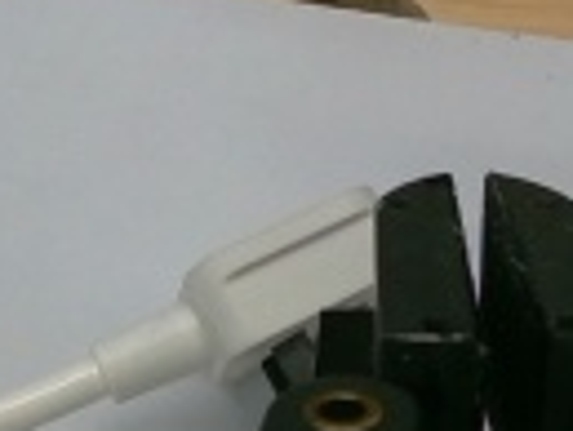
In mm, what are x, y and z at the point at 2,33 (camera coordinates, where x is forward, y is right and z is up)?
(269, -76, 50)

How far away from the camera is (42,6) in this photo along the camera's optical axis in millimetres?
276

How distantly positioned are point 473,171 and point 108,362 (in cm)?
9.3

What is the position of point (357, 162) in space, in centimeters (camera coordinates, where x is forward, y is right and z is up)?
(21.8, 1.7, 1.2)

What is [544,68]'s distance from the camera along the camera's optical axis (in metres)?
0.231

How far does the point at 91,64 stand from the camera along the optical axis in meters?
0.255

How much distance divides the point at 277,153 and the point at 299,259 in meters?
0.071

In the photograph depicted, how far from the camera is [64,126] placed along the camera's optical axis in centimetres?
24.0

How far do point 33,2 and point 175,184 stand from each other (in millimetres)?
91

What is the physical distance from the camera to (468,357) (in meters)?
0.073

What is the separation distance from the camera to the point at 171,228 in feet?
0.694

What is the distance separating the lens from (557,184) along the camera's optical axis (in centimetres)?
20.4

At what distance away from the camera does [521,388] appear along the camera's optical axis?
7.8cm

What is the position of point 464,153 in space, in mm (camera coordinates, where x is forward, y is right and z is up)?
(215, 40, 14)

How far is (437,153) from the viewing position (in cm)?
21.6
